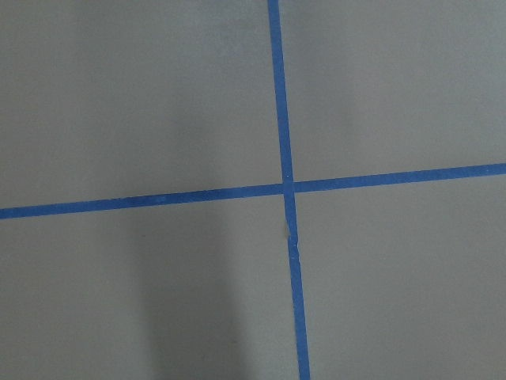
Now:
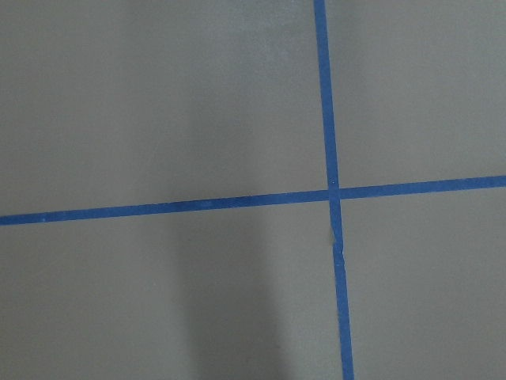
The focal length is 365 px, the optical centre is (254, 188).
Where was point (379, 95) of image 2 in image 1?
[331, 90]
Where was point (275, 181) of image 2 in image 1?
[230, 175]
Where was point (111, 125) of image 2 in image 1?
[61, 119]
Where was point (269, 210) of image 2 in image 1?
[224, 204]
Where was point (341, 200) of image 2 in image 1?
[296, 194]
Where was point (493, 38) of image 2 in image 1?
[439, 36]
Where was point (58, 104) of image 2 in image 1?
[5, 97]
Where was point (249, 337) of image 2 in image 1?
[205, 333]
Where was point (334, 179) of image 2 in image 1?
[289, 173]
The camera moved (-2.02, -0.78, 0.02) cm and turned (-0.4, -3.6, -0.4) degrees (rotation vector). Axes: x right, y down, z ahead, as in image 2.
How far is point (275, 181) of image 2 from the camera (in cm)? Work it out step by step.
Same point in image 1: (230, 175)
Lens distortion: small
With the camera's turn undone = (230, 175) rotated by (0.4, 3.6, 0.4) degrees = (253, 172)
Disparity in x = 253 - 275 = -22 px
Pixels from centre = 253 - 254 = -1 px
Depth = (focal length * move right - pixels from centre * move ahead) / disparity = (365 * (-2.02) - (-1) * 0.02) / (-22) = (-737.3 - (-0.02)) / (-22) = -737.28 / (-22) = 33.5 cm
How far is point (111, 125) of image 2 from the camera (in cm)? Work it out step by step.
Same point in image 1: (61, 119)
Lens distortion: small
With the camera's turn undone = (61, 119) rotated by (0.4, 3.6, 0.4) degrees = (90, 117)
Disparity in x = 90 - 111 = -21 px
Pixels from centre = 90 - 254 = -164 px
Depth = (focal length * move right - pixels from centre * move ahead) / disparity = (365 * (-2.02) - (-164) * 0.02) / (-21) = (-737.3 - (-3.28)) / (-21) = -734.02 / (-21) = 35.0 cm
